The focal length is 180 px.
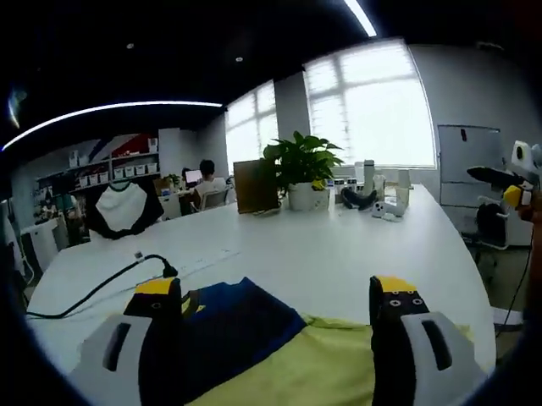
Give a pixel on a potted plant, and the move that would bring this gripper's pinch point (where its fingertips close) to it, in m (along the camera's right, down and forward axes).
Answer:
[301,169], offset (0.114, -0.192, 0.670)

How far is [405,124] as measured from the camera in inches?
63.68

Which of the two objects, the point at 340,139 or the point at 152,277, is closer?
the point at 152,277

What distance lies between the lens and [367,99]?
6.090 feet

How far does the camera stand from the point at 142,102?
7.426 feet

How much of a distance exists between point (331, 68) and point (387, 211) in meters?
2.530

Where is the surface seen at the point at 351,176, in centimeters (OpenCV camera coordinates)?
(99.6, -33.0, 225.1)

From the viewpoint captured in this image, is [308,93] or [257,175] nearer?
[257,175]

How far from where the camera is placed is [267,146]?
84.1 centimetres

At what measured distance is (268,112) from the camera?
3.078m

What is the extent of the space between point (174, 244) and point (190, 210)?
2367mm

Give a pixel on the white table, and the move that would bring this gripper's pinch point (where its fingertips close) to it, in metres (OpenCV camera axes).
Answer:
(338,254), offset (0.146, 0.075, 0.264)

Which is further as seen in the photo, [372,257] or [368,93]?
[368,93]

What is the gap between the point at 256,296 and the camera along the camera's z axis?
25.3 centimetres

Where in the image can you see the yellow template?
(338, 373)

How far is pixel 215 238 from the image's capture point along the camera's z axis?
55.3 centimetres

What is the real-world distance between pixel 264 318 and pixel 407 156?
2.312 meters

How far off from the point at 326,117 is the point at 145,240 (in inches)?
101.43

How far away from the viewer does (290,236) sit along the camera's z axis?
531 millimetres

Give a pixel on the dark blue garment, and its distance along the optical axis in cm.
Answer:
[234, 326], 19.2 cm

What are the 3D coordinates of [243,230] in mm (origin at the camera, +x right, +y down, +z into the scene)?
(-119, 105, 613)

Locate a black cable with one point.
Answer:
[102,282]
